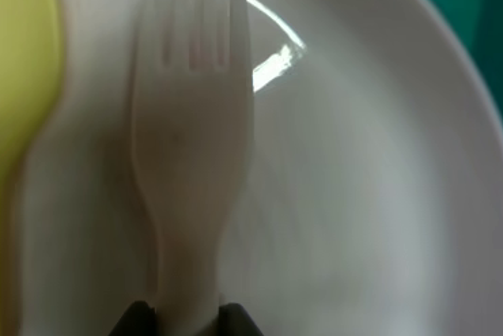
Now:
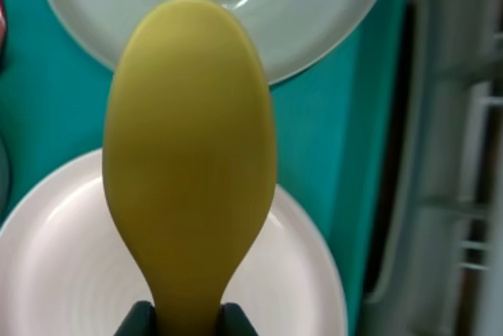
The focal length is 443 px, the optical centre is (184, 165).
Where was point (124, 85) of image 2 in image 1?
moved
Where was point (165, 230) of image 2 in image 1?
moved
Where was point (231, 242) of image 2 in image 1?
moved
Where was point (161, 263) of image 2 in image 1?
moved
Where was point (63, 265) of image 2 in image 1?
out of view
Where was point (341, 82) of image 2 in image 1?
out of view
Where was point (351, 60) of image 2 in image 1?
out of view
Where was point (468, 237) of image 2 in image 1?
out of view
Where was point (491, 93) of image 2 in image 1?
out of view
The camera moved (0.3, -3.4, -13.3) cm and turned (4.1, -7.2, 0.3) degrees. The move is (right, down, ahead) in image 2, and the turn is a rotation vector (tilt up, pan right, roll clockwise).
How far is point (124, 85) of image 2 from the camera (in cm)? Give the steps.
Match in image 1: it moved, so can't triangulate
Estimated depth: about 9.3 cm
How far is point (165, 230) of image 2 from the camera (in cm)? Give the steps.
Match in image 1: it moved, so can't triangulate
Estimated depth: about 9.1 cm
